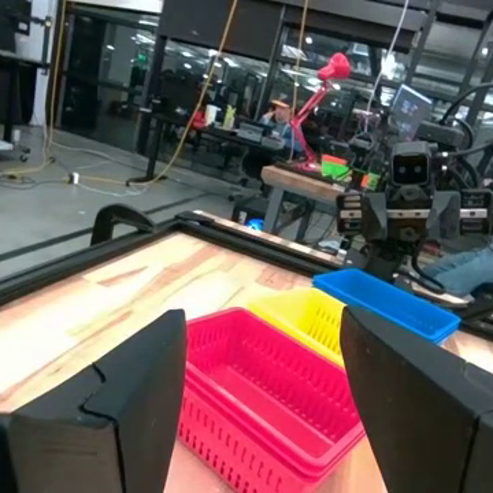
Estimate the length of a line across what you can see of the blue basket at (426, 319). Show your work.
True size ≈ 15.7 cm
Opposite edges: (323, 274), (452, 331)
Size in the image = √((452 − 323)² + (331 − 274)²) = 141 px
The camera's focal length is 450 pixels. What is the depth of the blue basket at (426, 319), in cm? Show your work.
Distance from the camera = focal length × true size / size in the image = 450 × 15.7 / 141 = 50.1 cm
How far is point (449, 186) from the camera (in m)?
0.563
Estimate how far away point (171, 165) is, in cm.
481.0
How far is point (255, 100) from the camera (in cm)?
423.1
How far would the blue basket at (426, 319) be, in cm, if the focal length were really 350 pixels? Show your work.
Distance from the camera = focal length × true size / size in the image = 350 × 15.7 / 141 = 39.0 cm
